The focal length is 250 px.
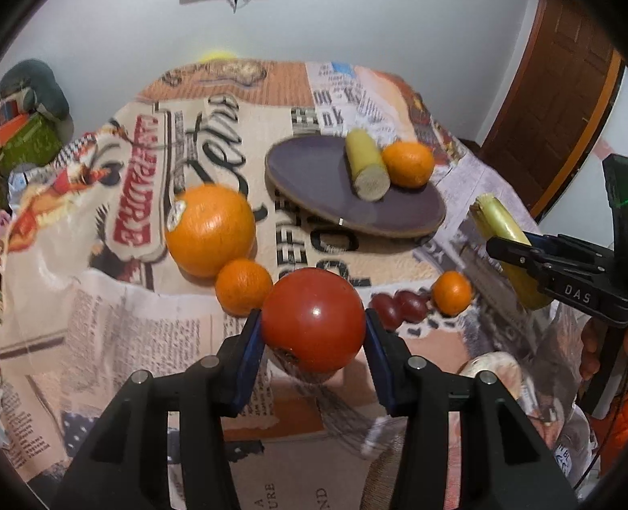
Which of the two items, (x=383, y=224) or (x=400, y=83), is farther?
(x=400, y=83)

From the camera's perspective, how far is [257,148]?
0.28 metres

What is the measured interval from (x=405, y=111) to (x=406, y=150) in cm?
22.1

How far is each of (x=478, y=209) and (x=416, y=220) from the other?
62 mm

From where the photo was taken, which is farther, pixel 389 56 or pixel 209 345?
pixel 389 56

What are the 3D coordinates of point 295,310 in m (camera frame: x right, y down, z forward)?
(-0.007, 0.021, 0.091)

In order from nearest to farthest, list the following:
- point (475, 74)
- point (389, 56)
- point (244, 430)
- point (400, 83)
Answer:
point (244, 430)
point (400, 83)
point (389, 56)
point (475, 74)

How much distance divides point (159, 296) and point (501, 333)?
0.28 m

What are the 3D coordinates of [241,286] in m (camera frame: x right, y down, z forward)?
(-0.042, 0.018, 0.139)

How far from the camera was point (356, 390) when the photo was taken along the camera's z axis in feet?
0.43

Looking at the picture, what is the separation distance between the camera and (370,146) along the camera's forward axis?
0.822ft

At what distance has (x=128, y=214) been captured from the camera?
0.18 metres

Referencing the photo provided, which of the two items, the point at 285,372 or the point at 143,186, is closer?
the point at 285,372

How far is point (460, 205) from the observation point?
0.27 meters

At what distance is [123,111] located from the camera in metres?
0.23

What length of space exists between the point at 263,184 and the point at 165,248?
0.11 m

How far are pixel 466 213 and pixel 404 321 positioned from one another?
0.18 metres

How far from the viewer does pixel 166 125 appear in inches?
10.90

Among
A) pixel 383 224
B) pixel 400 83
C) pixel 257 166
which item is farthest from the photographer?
pixel 400 83

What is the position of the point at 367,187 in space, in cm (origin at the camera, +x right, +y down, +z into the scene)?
(5.0, -6.4, 22.4)

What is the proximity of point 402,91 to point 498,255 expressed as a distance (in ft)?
1.48

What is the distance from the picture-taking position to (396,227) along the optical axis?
19.7 cm

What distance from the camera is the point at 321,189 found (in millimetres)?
228
